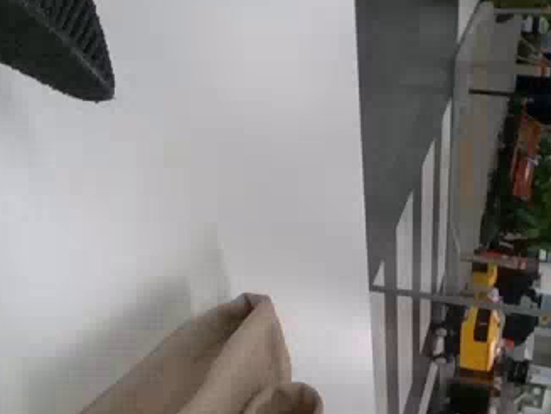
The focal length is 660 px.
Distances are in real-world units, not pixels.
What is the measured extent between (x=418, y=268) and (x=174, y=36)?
18.287ft

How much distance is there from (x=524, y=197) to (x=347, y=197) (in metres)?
10.465

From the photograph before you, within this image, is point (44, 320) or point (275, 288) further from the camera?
point (275, 288)

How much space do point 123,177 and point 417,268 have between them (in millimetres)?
5505

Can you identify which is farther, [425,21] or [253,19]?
[425,21]

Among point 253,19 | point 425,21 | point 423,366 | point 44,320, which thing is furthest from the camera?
point 423,366

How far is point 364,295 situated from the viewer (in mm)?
741

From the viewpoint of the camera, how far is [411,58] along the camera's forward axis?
15.539ft

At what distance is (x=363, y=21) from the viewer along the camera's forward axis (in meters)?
3.554

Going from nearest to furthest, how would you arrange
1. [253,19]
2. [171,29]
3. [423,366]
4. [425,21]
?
[171,29] → [253,19] → [425,21] → [423,366]

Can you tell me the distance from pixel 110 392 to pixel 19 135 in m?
0.134

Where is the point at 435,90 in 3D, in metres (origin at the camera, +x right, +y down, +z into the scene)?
(1.396, -1.017, 5.729)

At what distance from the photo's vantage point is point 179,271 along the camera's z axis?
1.217 feet

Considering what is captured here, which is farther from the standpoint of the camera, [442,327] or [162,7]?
[442,327]

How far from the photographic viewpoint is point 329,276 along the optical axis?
0.613 metres

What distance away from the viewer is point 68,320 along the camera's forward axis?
0.290 m

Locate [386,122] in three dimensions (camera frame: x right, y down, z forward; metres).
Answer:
(0.717, -0.541, 4.244)

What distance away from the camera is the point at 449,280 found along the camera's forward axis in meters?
7.563

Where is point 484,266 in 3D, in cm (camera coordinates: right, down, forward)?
(287.0, 81.6, 879.0)

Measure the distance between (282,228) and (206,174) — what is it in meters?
0.123

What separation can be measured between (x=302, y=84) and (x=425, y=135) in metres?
5.205

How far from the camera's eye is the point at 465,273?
28.168ft

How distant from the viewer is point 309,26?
19.68 inches
